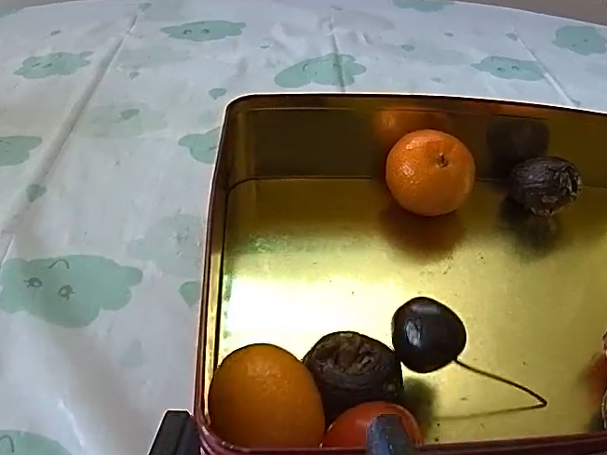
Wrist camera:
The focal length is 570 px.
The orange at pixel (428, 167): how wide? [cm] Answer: 4.2 centimeters
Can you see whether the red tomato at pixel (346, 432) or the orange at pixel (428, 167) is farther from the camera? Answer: the orange
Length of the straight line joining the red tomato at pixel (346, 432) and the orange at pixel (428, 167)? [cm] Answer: 13.5 centimeters
